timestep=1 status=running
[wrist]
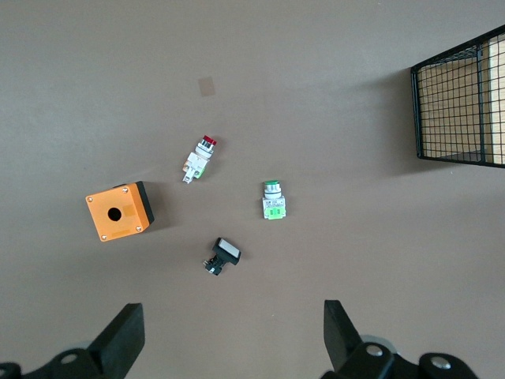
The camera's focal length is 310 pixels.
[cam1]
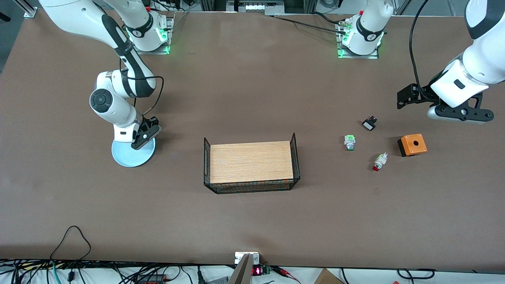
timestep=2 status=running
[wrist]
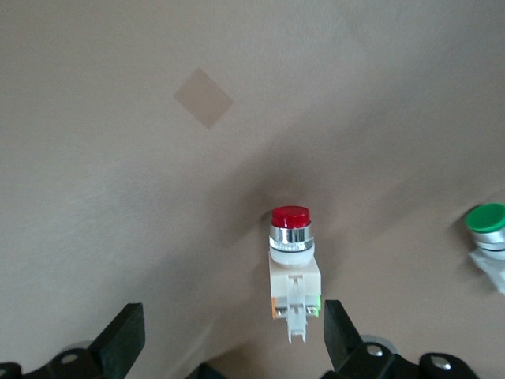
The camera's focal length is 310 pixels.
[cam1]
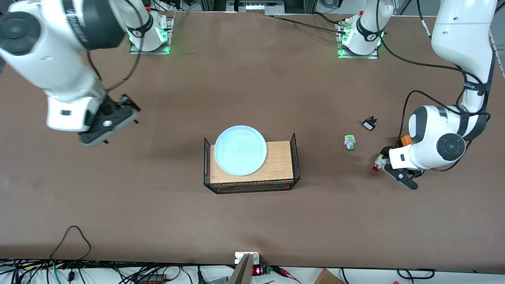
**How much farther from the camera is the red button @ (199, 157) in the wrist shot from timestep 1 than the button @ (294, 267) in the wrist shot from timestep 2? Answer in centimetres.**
31.4

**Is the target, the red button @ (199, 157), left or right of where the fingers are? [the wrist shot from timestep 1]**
left

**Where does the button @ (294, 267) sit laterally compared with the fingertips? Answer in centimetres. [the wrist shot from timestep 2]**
right 3.4

